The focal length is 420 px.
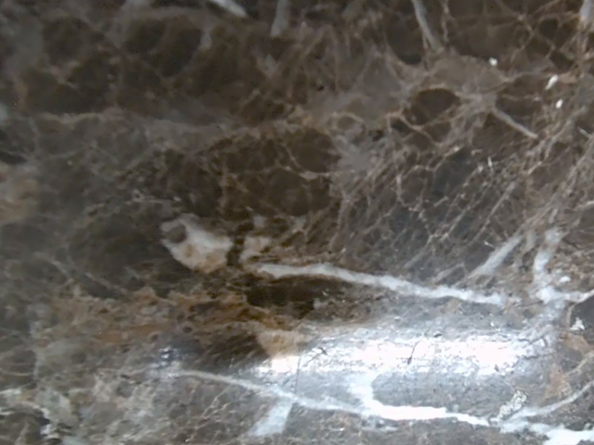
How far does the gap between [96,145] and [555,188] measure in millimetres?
128

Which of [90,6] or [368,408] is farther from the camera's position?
[368,408]

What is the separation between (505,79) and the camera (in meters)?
0.12

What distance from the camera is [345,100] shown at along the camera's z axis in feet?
0.38

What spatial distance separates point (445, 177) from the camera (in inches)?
4.75

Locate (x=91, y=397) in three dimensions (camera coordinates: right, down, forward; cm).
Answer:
(-5.5, 4.6, 12.9)

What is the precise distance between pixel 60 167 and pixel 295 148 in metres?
0.06

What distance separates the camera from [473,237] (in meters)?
0.12

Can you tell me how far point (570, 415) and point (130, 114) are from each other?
17.4 centimetres

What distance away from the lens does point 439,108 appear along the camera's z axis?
117 millimetres

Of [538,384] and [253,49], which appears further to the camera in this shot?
[538,384]

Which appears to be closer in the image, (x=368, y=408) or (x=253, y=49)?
(x=253, y=49)

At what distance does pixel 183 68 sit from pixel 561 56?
0.10 meters

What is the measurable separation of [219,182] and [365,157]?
0.04 meters

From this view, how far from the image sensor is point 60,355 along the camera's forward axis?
12.6 cm

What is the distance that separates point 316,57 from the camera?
114 millimetres

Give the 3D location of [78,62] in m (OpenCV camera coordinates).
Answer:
(-0.047, -0.033, 0.114)

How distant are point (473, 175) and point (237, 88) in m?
0.07

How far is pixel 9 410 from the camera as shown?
0.13m

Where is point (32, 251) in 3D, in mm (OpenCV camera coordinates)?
(-62, 8, 121)

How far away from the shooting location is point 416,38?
0.11 metres
